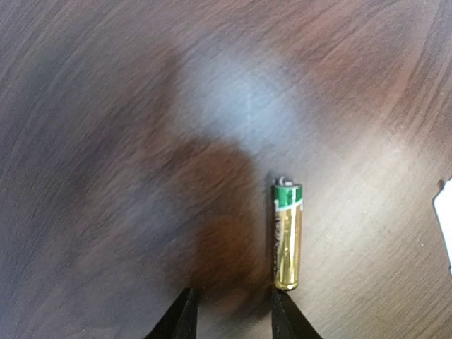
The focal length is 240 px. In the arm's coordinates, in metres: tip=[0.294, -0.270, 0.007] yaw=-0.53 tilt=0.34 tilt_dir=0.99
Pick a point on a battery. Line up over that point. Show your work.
Battery: pixel (287, 193)
Going straight down, the gripper lands at: (234, 297)
Offset right in the image ≈ 0.020 m
Offset up in the image ≈ 0.047 m
Image right, in the arm's axes = (cos(yaw), sin(yaw)) = (cos(-0.53), sin(-0.53)) = (0.863, -0.506)
Image up, in the arm's axes = (-sin(yaw), cos(yaw)) = (0.506, 0.863)
Move = offset right × image right + offset up × image up = 0.020 × (0.863, -0.506) + 0.047 × (0.506, 0.863) = (0.041, 0.030) m
New position = tip + move = (0.294, -0.270) + (0.041, 0.030) = (0.335, -0.240) m
Distance to move = √(0.041² + 0.030²) = 0.051 m
Lined up to begin with (within 0.02 m)? 0.051 ≥ 0.02, so no
